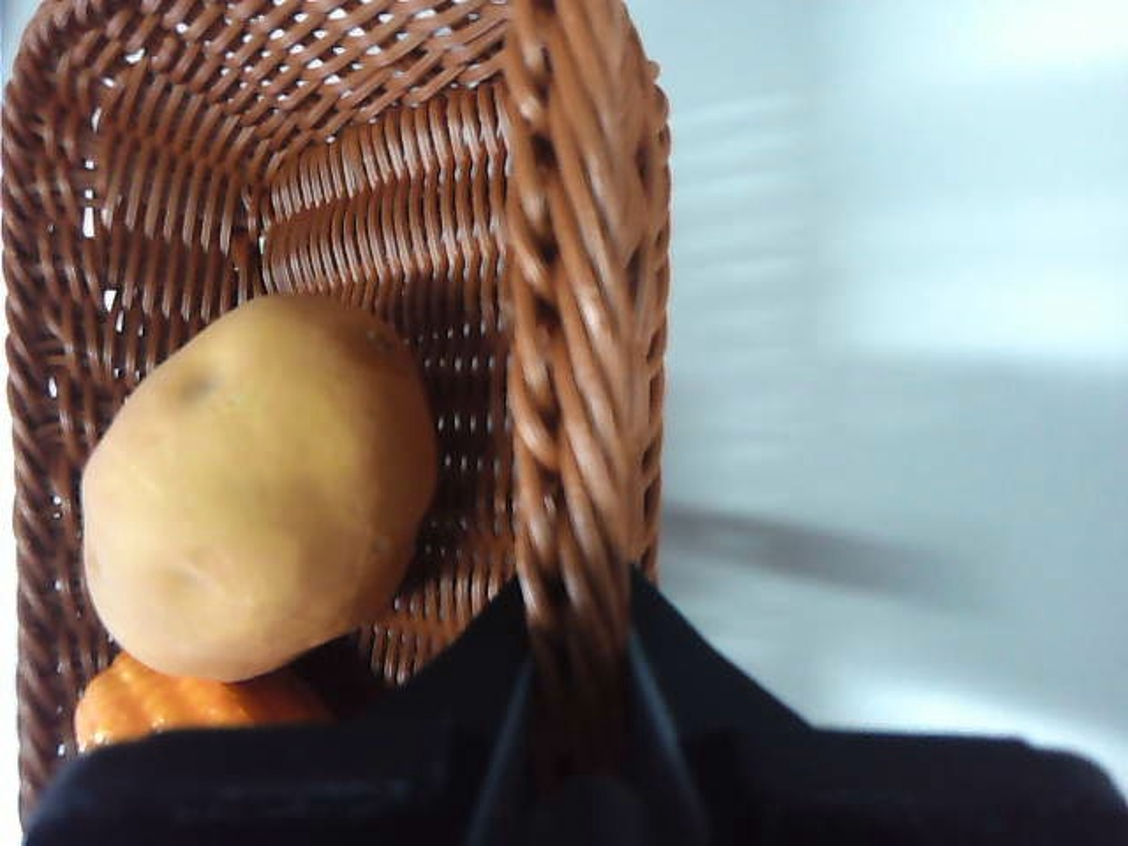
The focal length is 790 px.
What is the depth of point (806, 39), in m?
0.205
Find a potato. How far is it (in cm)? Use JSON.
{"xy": [256, 485], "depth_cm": 16.5}
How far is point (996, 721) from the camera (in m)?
0.166
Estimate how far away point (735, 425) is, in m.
0.204
